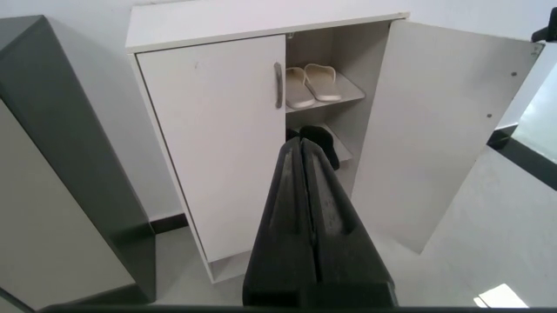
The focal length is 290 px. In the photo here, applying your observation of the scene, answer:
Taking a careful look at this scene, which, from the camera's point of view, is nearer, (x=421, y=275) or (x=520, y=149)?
(x=421, y=275)

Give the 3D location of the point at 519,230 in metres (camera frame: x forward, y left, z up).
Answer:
(1.094, -0.934, -0.272)

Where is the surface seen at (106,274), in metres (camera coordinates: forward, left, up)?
(0.733, 0.434, -0.293)

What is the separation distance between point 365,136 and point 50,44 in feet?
2.37

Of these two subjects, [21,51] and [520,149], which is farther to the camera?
[520,149]

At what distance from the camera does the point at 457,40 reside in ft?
1.69

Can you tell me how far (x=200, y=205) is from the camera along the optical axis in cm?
67.4

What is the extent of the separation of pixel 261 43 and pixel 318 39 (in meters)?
0.39

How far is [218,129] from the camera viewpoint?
0.56 meters

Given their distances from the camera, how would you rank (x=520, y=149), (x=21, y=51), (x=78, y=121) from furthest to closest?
1. (x=520, y=149)
2. (x=78, y=121)
3. (x=21, y=51)

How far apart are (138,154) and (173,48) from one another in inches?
20.03

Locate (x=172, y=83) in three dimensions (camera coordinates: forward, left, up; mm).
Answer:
(467, 168, 124)

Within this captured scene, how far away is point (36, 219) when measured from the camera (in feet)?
1.83

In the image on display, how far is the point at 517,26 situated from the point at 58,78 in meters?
1.45

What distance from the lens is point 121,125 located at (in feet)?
2.57

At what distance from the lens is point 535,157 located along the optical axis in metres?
1.39

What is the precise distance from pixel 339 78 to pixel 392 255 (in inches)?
25.57

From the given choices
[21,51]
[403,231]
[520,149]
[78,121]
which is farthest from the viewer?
[520,149]

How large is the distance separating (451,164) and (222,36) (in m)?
0.57

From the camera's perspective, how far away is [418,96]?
60.9 cm

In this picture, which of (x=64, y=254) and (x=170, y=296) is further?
(x=170, y=296)

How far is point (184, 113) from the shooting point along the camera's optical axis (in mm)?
509

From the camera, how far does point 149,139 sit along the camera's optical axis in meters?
0.83
